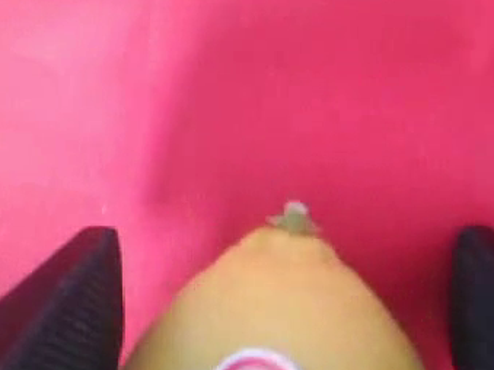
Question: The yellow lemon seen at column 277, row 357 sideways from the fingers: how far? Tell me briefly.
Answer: Just about 0.3 cm to the left.

